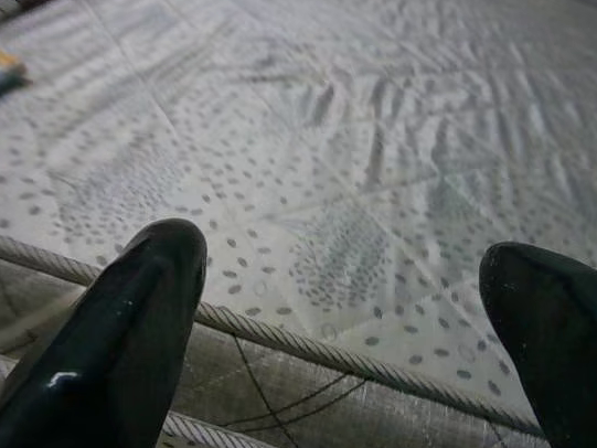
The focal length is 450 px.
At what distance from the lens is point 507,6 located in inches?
37.03

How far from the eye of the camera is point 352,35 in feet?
2.017

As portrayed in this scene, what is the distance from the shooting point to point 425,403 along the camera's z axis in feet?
0.780

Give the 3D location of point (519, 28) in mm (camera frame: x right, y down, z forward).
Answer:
(423, -376, 833)

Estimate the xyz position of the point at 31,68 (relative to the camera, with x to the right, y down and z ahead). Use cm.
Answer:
(-23.5, -13.7, 40.1)

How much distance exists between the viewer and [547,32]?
0.853m

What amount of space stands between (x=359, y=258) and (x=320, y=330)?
0.065 metres

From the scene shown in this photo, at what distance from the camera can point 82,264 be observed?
258 mm

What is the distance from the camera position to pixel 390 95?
1.630ft

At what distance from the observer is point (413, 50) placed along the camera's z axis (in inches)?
24.49

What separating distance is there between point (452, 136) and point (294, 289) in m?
0.278

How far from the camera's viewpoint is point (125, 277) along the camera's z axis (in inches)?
2.82

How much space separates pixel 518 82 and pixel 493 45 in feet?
0.453

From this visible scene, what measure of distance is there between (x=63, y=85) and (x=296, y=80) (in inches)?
8.71

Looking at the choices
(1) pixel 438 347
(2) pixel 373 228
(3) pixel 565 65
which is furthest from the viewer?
(3) pixel 565 65

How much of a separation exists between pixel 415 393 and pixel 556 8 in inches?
45.42

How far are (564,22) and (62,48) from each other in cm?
99.2

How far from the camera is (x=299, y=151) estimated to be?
0.380 meters

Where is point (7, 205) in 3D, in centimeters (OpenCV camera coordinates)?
(-18.0, -1.1, 28.3)

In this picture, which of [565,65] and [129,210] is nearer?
[129,210]

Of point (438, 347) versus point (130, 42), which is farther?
point (130, 42)

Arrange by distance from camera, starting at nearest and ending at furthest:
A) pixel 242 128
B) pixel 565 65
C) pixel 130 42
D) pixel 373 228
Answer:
pixel 373 228 < pixel 242 128 < pixel 130 42 < pixel 565 65

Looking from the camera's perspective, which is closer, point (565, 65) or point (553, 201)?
point (553, 201)
